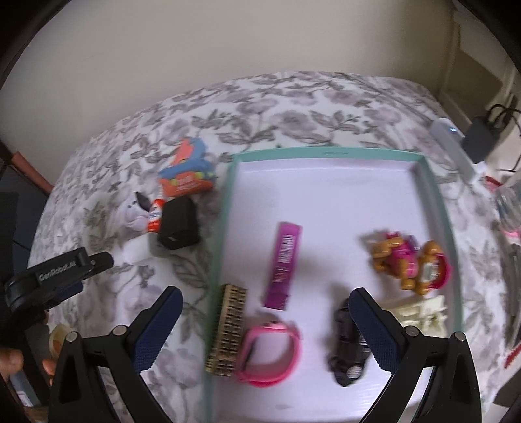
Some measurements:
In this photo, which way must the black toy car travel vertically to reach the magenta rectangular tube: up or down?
Up.

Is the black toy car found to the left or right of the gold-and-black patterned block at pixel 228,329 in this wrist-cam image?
Right.

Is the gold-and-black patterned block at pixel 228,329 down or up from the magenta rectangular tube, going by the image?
Down.

